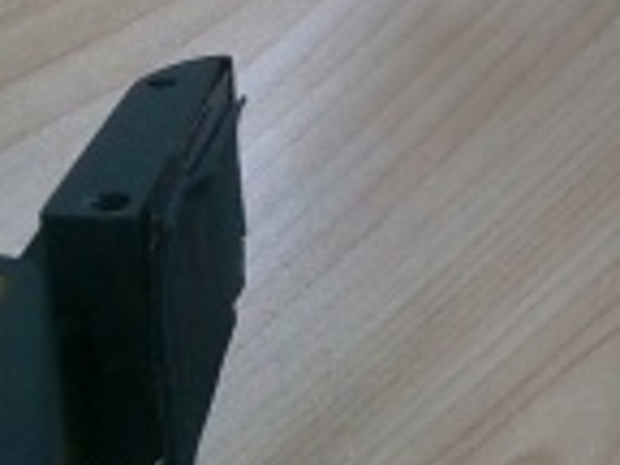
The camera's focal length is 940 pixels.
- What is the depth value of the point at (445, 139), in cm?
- The point at (445, 139) is at a depth of 20.7 cm.
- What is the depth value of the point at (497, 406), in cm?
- The point at (497, 406) is at a depth of 18.4 cm.
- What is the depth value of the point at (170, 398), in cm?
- The point at (170, 398) is at a depth of 8.7 cm.
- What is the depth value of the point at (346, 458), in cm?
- The point at (346, 458) is at a depth of 17.6 cm.
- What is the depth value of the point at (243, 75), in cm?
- The point at (243, 75) is at a depth of 20.6 cm.
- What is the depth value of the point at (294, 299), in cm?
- The point at (294, 299) is at a depth of 18.7 cm.
